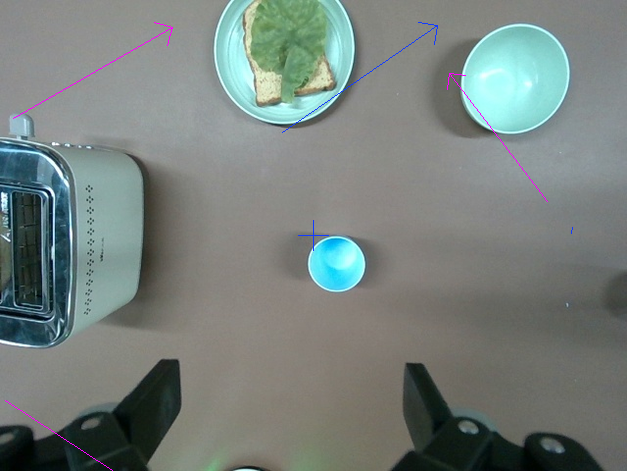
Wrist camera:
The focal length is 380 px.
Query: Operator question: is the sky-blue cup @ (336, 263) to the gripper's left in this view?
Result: no
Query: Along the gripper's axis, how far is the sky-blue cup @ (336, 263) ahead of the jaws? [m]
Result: Ignoring sideways offset, the sky-blue cup @ (336, 263) is ahead of the fingertips along the gripper's axis by 0.433 metres.
